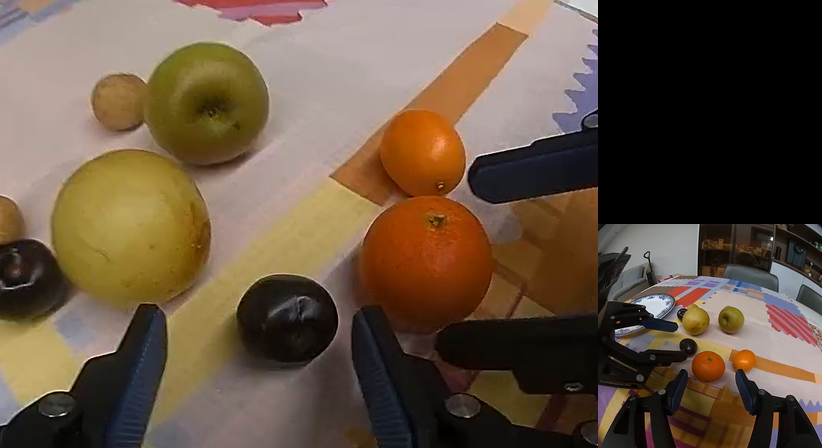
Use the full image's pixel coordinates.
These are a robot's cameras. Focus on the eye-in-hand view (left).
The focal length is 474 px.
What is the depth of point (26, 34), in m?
0.315
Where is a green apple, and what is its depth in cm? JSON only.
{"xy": [207, 101], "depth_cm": 16.8}
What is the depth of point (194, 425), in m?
0.122
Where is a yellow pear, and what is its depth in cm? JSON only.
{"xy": [130, 236], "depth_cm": 12.3}
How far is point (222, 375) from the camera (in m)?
0.132
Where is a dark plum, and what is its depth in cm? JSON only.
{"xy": [287, 318], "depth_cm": 12.0}
